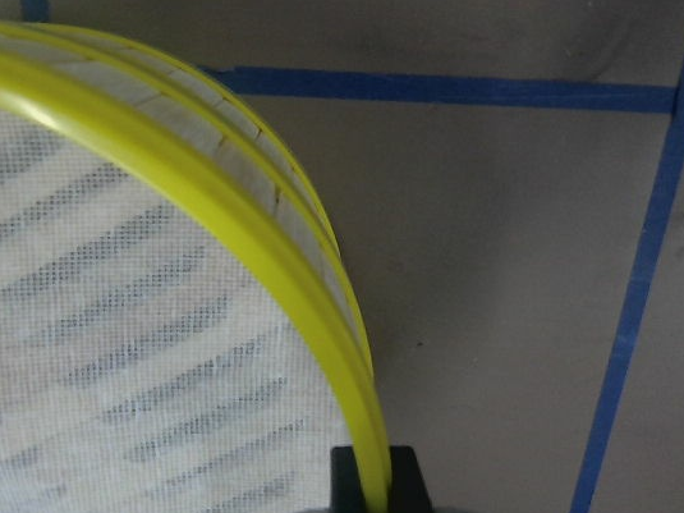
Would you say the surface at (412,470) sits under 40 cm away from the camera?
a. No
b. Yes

b.

